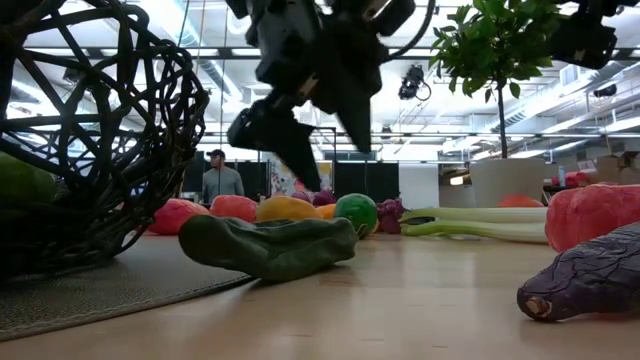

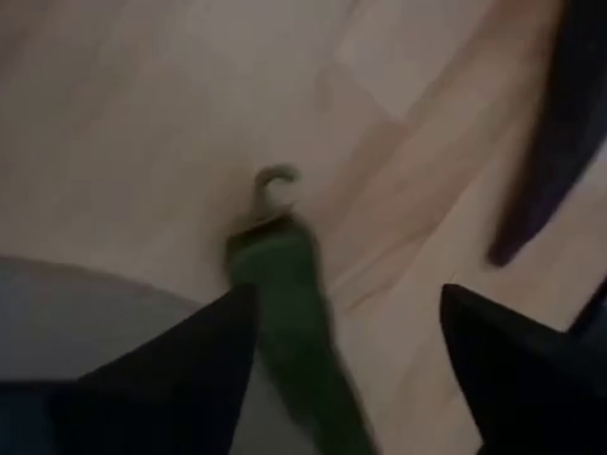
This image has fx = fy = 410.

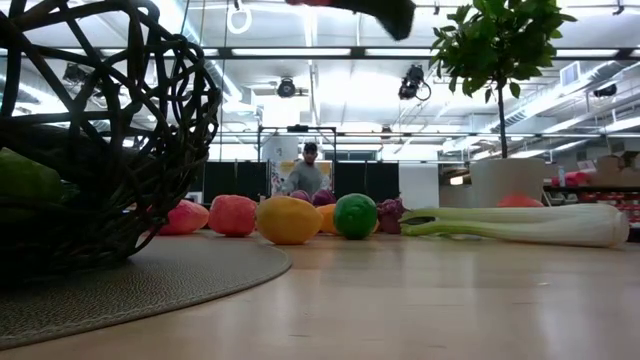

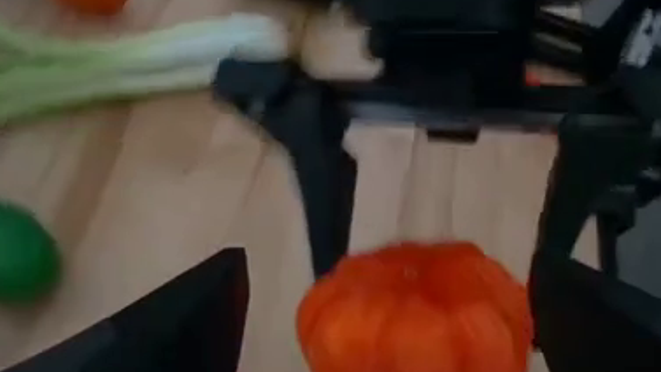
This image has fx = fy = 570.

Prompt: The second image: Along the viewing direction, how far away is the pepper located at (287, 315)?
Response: 0.145 m

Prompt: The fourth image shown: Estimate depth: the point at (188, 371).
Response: 0.076 m

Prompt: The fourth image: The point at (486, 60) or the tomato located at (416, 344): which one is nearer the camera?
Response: the tomato located at (416, 344)

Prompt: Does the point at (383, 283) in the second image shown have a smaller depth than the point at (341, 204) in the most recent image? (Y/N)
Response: Y

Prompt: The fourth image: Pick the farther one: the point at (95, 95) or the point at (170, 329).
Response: the point at (95, 95)

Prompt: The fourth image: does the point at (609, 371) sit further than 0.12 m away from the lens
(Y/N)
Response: N

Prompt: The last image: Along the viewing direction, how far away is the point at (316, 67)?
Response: 0.589 m

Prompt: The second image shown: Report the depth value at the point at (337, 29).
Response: 0.151 m

